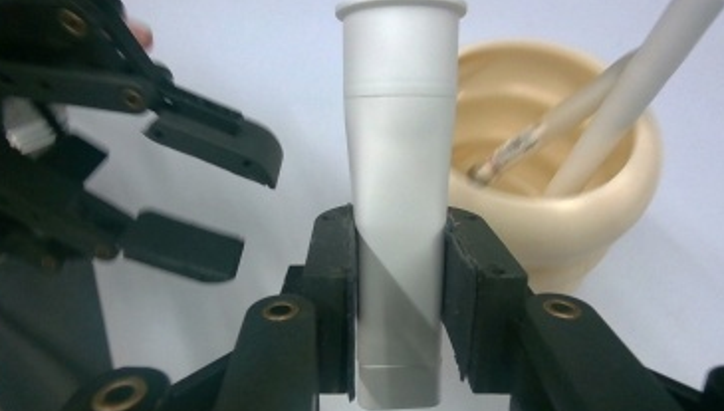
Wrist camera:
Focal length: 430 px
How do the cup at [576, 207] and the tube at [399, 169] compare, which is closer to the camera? the tube
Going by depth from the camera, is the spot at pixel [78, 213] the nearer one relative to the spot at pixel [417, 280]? no
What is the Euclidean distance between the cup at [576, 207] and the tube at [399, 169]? ~7.7 cm
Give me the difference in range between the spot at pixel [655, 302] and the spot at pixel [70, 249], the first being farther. ~5.4 cm
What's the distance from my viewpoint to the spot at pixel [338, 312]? ~7.2 cm
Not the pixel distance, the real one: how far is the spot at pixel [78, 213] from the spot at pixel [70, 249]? ~1.8 cm
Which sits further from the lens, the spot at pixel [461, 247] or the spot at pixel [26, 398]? the spot at pixel [26, 398]
